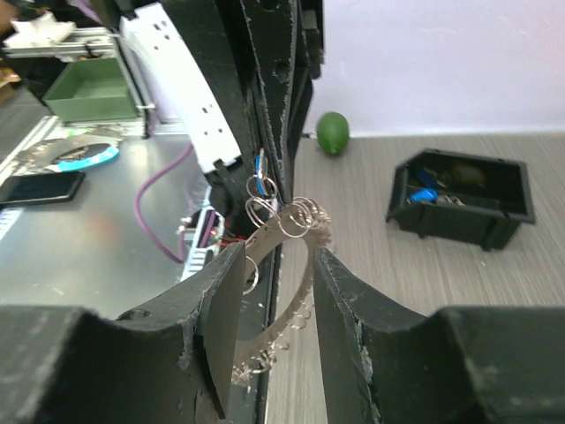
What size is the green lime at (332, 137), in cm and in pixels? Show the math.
True size ≈ 7.8 cm
Edge pixels: (332, 112), (332, 155)
Size in pixels = 155 - 112 = 43 px
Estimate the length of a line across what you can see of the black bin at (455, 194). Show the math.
True size ≈ 12.8 cm
Edge pixels: (457, 240), (470, 156)
Size in pixels = √((470 - 457)² + (240 - 156)²) = 85 px
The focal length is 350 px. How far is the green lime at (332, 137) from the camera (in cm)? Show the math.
Depth = focal length × true size / size in pixels = 350 × 7.8 / 43 = 63.5 cm
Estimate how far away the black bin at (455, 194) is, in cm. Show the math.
Depth = focal length × true size / size in pixels = 350 × 12.8 / 85 = 52.7 cm
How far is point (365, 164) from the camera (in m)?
0.631
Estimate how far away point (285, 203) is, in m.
0.204
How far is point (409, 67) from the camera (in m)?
0.652
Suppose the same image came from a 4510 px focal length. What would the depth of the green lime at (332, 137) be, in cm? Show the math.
Depth = focal length × true size / size in pixels = 4510 × 7.8 / 43 = 818.1 cm
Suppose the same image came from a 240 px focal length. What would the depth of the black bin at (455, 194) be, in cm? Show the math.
Depth = focal length × true size / size in pixels = 240 × 12.8 / 85 = 36.1 cm
